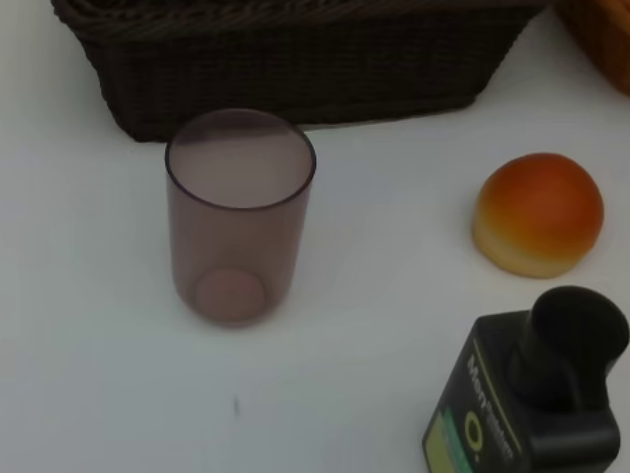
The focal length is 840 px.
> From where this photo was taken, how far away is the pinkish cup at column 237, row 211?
approx. 35 cm
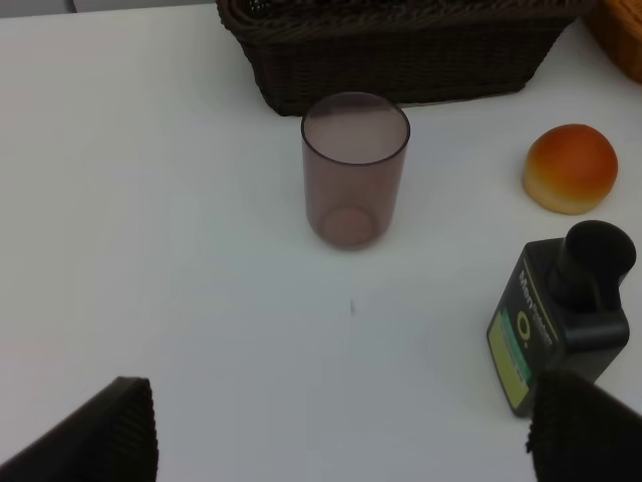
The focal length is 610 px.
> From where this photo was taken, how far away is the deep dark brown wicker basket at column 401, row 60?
approx. 48 cm
